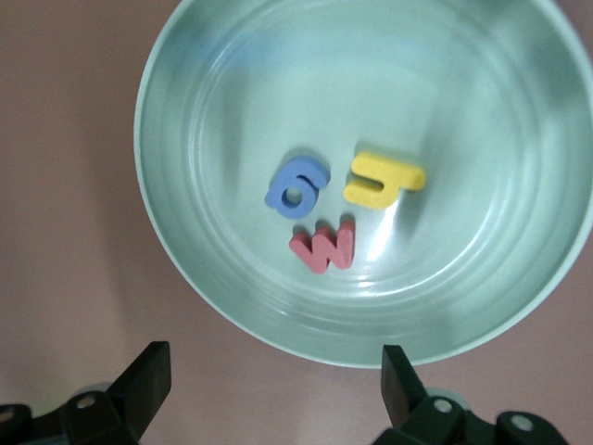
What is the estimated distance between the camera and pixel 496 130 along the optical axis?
5.81 inches

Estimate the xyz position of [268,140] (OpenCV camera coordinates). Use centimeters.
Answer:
(-1.5, -4.3, 17.8)

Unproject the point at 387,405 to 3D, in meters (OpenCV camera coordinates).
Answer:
(0.035, 0.070, 0.140)

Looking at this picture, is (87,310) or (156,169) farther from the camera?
(87,310)

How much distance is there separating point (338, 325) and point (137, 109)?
15.5 centimetres

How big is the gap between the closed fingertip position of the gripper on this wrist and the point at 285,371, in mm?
105

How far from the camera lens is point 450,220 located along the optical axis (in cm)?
17.2

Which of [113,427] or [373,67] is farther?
[373,67]

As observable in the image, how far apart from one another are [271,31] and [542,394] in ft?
0.809

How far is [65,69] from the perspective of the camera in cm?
19.5

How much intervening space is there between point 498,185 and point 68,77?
0.750ft

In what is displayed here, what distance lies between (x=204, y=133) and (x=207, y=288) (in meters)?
0.087

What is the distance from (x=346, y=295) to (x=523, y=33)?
0.144 m

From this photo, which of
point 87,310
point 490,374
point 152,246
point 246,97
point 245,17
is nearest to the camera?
point 245,17

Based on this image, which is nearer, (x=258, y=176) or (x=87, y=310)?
(x=258, y=176)

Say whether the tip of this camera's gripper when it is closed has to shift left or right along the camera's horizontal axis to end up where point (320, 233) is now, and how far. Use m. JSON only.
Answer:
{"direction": "right", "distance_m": 0.021}

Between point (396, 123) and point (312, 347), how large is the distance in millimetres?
130

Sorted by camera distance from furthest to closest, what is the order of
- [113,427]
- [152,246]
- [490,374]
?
[152,246] → [490,374] → [113,427]

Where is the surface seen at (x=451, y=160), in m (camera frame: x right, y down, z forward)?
(0.068, -0.029, 0.159)

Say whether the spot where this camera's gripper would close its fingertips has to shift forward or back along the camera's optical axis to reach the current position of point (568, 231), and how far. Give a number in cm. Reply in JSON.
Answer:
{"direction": "back", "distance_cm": 2.3}

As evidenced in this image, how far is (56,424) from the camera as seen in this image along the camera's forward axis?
101 millimetres

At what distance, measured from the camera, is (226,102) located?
0.173 meters

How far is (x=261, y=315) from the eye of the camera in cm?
21.4

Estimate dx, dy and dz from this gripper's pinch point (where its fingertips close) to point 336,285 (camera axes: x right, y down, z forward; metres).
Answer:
(0.032, -0.029, 0.042)

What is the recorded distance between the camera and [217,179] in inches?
7.69

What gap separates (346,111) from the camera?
0.532 ft

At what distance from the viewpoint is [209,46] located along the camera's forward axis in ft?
0.514
